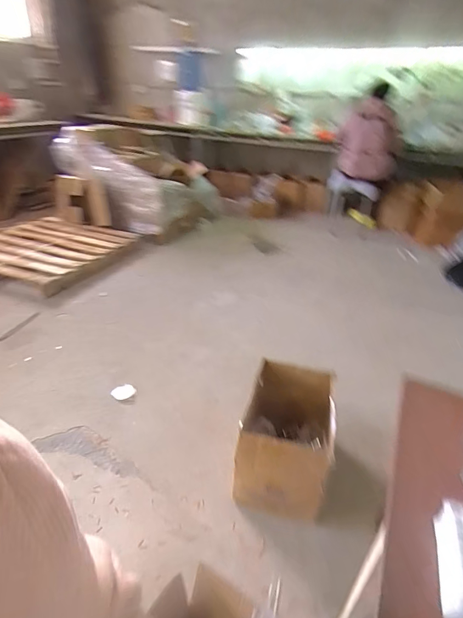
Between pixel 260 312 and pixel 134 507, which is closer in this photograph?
pixel 134 507

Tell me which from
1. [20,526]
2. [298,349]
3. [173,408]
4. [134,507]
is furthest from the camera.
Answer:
[298,349]

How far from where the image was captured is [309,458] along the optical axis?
1027 millimetres

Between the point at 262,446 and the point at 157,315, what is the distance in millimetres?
1214

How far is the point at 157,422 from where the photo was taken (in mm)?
1449

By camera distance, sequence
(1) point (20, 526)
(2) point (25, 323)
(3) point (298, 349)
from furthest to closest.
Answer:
(2) point (25, 323), (3) point (298, 349), (1) point (20, 526)

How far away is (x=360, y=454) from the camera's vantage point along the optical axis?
4.574 ft

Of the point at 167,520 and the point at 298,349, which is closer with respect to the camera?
the point at 167,520

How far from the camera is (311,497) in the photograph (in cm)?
107.2

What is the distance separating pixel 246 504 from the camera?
114.0 centimetres

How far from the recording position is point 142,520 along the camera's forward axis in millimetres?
1136

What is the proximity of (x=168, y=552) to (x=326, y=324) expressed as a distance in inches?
52.83

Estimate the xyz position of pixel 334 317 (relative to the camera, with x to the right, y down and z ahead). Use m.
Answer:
(0.578, 0.048, 2.051)

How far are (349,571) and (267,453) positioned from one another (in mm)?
361

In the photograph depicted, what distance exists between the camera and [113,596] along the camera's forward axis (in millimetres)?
299

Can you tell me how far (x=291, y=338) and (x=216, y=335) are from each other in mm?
400

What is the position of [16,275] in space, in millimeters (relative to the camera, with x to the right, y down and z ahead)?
(-1378, -212, 2338)

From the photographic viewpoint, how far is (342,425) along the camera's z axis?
1.487 m

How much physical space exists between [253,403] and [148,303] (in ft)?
3.526

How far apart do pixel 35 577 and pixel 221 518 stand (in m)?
1.071

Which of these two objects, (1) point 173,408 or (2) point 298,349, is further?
(2) point 298,349

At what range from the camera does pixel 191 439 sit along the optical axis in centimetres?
137.0

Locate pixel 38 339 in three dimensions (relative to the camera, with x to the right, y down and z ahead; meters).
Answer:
(-1.014, 0.160, 1.914)
